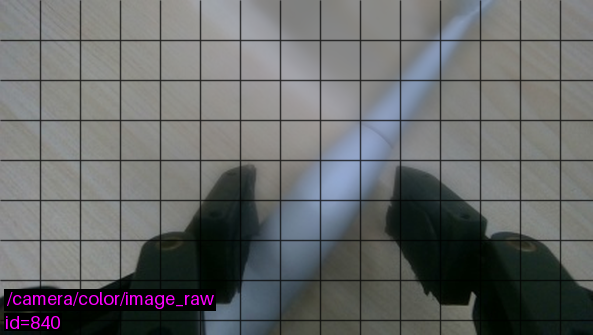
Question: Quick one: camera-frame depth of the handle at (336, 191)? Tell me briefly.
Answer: Roughly 11.0 centimetres.

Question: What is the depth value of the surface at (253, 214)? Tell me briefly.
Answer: Roughly 9.4 centimetres.

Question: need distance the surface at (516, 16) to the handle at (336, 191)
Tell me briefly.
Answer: Close to 10.9 centimetres.

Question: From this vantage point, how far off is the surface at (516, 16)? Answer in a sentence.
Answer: The camera is 12.8 centimetres from the surface at (516, 16).

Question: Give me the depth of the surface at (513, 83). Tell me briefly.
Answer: Close to 12.5 centimetres.

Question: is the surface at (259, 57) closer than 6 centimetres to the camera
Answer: no

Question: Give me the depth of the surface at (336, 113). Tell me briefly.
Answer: Close to 12.4 centimetres.

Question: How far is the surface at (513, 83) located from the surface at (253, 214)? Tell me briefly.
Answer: Estimated: 11.9 centimetres.

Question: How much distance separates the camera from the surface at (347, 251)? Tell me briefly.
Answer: 11.9 centimetres or so.

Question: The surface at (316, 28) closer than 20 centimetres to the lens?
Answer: yes

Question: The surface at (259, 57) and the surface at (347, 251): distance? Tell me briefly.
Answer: roughly 8.6 centimetres

